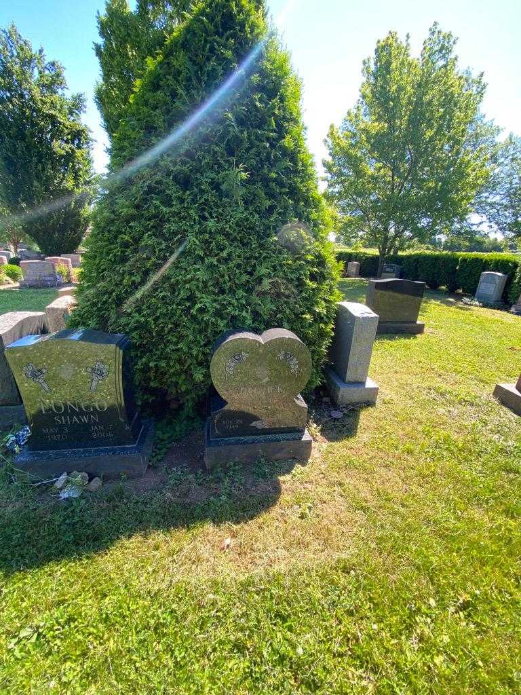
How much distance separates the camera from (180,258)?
3.07 metres

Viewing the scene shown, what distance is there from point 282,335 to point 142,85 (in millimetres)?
3113

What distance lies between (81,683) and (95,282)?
321cm

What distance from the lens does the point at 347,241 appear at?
763 inches

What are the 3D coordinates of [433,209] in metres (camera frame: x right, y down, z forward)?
(9.00, -7.20, 15.08)

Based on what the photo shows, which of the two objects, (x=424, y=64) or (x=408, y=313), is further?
(x=424, y=64)

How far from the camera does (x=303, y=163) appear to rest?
342cm

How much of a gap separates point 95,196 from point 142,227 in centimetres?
79

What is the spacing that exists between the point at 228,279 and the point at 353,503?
255 centimetres

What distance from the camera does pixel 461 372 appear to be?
5.30 metres

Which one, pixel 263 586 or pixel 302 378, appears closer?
pixel 263 586

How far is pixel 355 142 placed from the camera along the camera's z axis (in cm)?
1636

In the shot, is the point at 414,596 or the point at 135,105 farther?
the point at 135,105

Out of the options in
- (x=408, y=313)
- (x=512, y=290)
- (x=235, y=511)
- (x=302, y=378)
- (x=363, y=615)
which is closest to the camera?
(x=363, y=615)

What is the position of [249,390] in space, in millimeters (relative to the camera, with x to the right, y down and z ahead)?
(-110, 450, 3020)

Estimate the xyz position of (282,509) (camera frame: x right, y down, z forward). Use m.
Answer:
(0.20, 1.45, 2.59)

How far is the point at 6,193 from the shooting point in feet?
50.6

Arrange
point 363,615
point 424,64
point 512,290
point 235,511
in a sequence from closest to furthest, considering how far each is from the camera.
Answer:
point 363,615 → point 235,511 → point 512,290 → point 424,64

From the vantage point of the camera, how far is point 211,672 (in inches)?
61.9

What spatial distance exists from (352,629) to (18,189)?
71.5 ft

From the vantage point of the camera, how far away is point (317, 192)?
3.54 m

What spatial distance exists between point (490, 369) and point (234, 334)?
5269 mm

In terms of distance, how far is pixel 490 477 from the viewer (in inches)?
116
